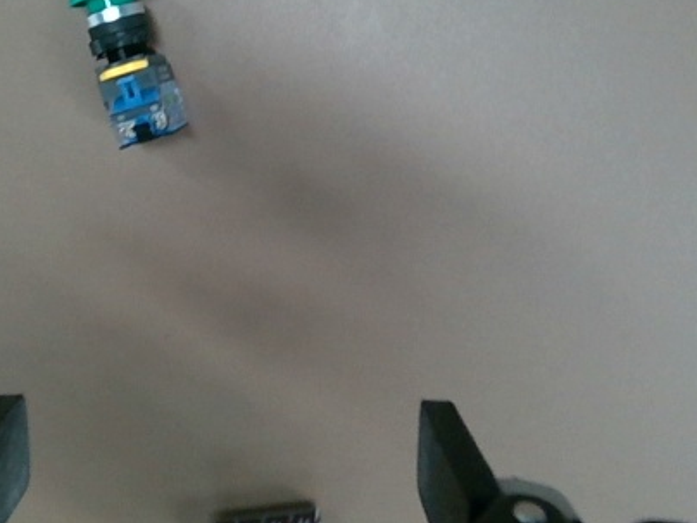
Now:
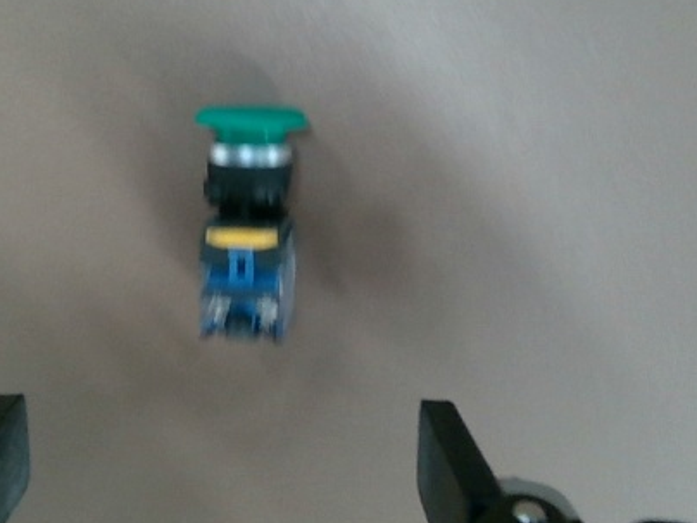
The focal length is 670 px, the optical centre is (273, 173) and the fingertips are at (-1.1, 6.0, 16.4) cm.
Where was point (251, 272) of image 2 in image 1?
[138, 93]
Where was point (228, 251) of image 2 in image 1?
[116, 80]
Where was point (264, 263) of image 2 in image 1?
[145, 85]
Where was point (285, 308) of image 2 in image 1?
[171, 112]
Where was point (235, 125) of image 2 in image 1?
out of view
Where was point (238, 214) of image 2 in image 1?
[119, 58]
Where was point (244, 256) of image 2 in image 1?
[129, 83]
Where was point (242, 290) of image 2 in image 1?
[137, 108]
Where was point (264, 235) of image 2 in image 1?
[136, 63]
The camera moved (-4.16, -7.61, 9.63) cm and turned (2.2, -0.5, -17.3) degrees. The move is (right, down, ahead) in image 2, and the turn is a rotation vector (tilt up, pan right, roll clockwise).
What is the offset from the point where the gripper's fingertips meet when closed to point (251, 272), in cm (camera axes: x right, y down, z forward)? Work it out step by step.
In image 1: (138, 93)
Lens distortion: small
With the camera's turn undone = (138, 93) rotated by (-2.2, 0.5, 17.3) degrees = (170, 83)
Parallax in y = 83 - 272 = -189 px
Pixels from centre = 83 - 173 = -90 px
Depth = (focal length × move down - pixels from centre × move ahead) / parallax = (670 × (-7.61) - (-90) × 9.63) / (-189) = (-5098.7 - (-866.7)) / (-189) = -4232 / (-189) = 22.4 cm
Right of the camera = (x - centre x) × depth / focal length = (251 - 273) × 22.4 / 670 = -0.7 cm
Down from the camera = (y - centre y) × depth / focal length = (272 - 173) × 22.4 / 670 = 3.3 cm
Offset = (right, down, depth) - fingertips = (-0.7, 3.3, 22.4) - (-1.1, 6.0, 16.4) = (0.4, -2.7, 6.0) cm
Between the fingers? no
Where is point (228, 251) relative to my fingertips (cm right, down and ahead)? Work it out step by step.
In image 1: (116, 80)
Lens distortion: small
With the camera's turn undone = (116, 80) rotated by (-2.2, 0.5, 17.3) degrees = (154, 65)
Parallax in y = 65 - 251 = -186 px
Pixels from centre = 65 - 173 = -108 px
Depth = (focal length × move down - pixels from centre × move ahead) / parallax = (670 × (-7.61) - (-108) × 9.63) / (-186) = (-5098.7 - (-1040.04)) / (-186) = -4058.66 / (-186) = 21.8 cm
Right of the camera = (x - centre x) × depth / focal length = (228 - 273) × 21.8 / 670 = -1.5 cm
Down from the camera = (y - centre y) × depth / focal length = (251 - 173) × 21.8 / 670 = 2.5 cm
Offset = (right, down, depth) - fingertips = (-1.5, 2.5, 21.8) - (-1.1, 6.0, 16.4) = (-0.4, -3.5, 5.4) cm
Between the fingers? no
